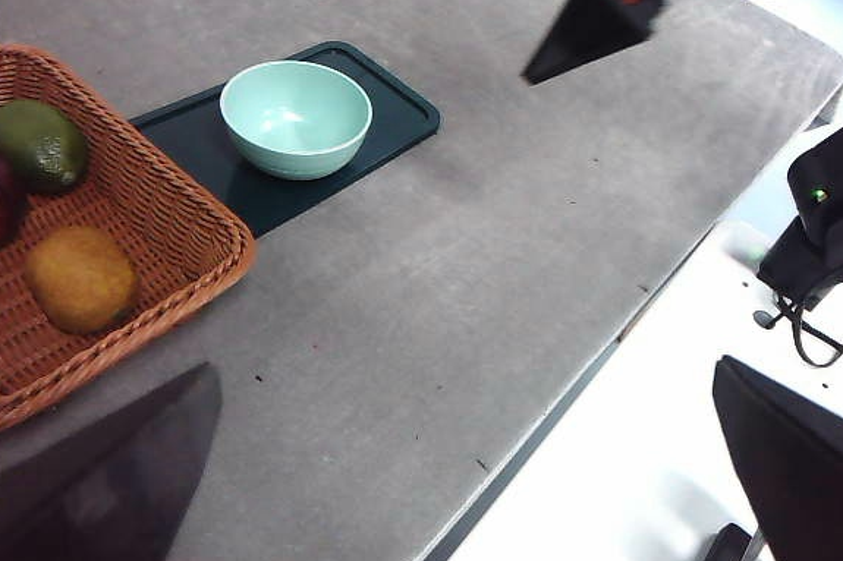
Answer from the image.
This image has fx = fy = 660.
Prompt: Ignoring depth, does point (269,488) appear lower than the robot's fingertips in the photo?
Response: Yes.

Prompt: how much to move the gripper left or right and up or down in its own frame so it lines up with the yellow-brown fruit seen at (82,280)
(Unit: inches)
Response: It's 9.3 inches left and 4.3 inches down in the gripper's frame.

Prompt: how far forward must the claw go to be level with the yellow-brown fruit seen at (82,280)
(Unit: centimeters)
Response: Approximately 26.4 centimeters.

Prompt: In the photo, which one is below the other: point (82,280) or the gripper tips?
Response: The gripper tips appear below point (82,280) in the photo.

